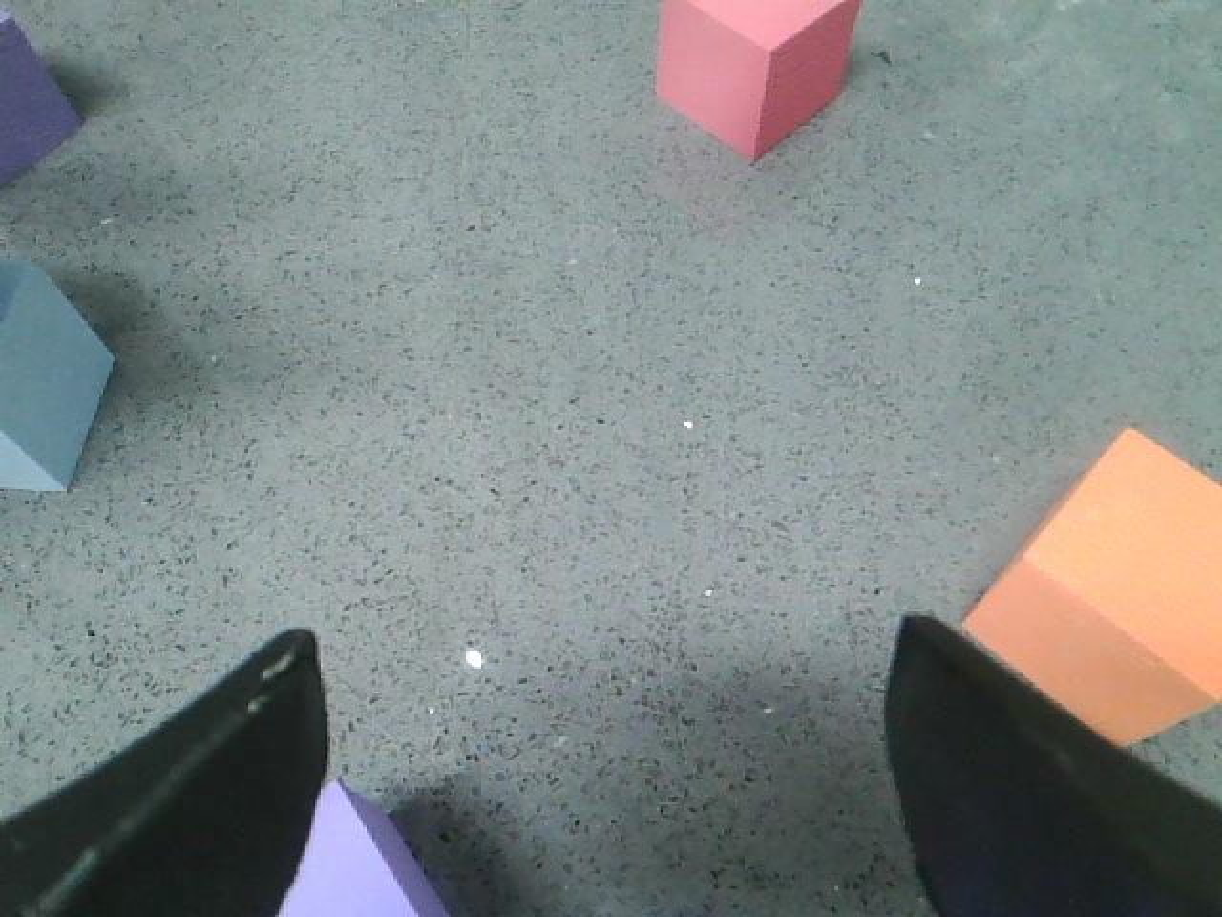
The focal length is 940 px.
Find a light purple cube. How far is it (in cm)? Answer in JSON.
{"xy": [358, 870], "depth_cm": 23.4}
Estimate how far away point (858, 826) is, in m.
0.293
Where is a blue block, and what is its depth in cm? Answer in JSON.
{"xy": [58, 363], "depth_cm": 34.6}
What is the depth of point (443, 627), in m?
0.326
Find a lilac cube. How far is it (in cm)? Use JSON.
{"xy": [41, 119], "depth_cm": 43.0}
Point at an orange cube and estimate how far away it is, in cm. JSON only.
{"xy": [1104, 610], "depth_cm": 26.2}
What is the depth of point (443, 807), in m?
0.297
